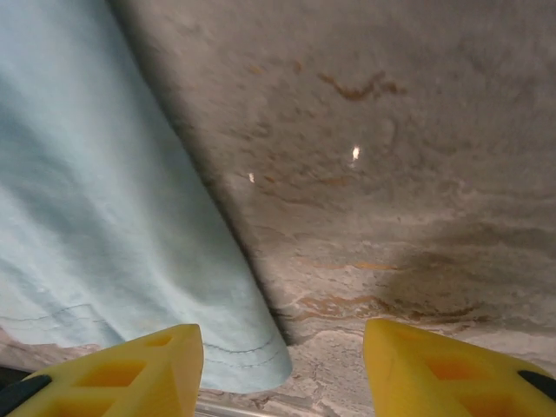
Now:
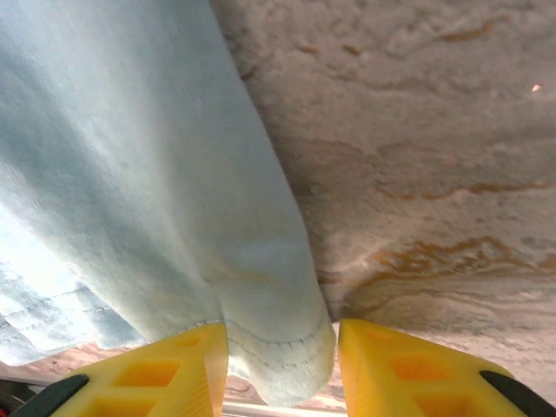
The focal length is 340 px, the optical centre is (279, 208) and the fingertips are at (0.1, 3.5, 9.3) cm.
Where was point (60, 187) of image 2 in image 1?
[80, 244]
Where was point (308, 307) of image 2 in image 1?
[260, 328]
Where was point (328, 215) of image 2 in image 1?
[268, 270]
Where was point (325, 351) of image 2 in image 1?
[276, 359]
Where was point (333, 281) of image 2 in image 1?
[276, 314]
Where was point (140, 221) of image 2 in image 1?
[135, 269]
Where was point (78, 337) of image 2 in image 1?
[88, 340]
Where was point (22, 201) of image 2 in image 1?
[55, 252]
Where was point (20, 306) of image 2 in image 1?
[47, 312]
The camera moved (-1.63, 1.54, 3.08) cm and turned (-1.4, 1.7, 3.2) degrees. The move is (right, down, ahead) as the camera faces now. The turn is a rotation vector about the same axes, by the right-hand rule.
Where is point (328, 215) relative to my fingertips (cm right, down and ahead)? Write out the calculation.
Match in image 1: (268, 270)
Lens distortion: small
Without the rotation = (268, 270) rotated by (1.4, -1.7, -3.2) degrees = (261, 262)
Parallax in x = 261 - 328 = -67 px
Pixels from centre = 261 - 279 = -18 px
Depth = (focal length · move right - pixels from centre · move ahead) / parallax = (340 · (-1.63) - (-18) · 3.08) / (-67) = (-554.2 - (-55.44)) / (-67) = -498.76 / (-67) = 7.4 cm
Right of the camera = (x - centre x) · depth / focal length = (328 - 279) · 7.4 / 340 = 1.1 cm
Down from the camera = (y - centre y) · depth / focal length = (215 - 208) · 7.4 / 340 = 0.2 cm
Offset = (right, down, depth) - fingertips = (1.1, 0.2, 7.4) - (0.1, 3.5, 9.3) = (1.0, -3.3, -1.9) cm
Between the fingers? no
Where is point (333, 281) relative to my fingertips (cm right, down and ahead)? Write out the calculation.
Match in image 1: (276, 314)
Lens distortion: small
Without the rotation = (276, 314) rotated by (1.4, -1.7, -3.2) degrees = (272, 305)
Parallax in x = 272 - 333 = -61 px
Pixels from centre = 272 - 279 = -7 px
Depth = (focal length · move right - pixels from centre · move ahead) / parallax = (340 · (-1.63) - (-7) · 3.08) / (-61) = (-554.2 - (-21.56)) / (-61) = -532.64 / (-61) = 8.7 cm
Right of the camera = (x - centre x) · depth / focal length = (333 - 279) · 8.7 / 340 = 1.4 cm
Down from the camera = (y - centre y) · depth / focal length = (281 - 208) · 8.7 / 340 = 1.9 cm
Offset = (right, down, depth) - fingertips = (1.4, 1.9, 8.7) - (0.1, 3.5, 9.3) = (1.3, -1.6, -0.6) cm
Between the fingers? maybe
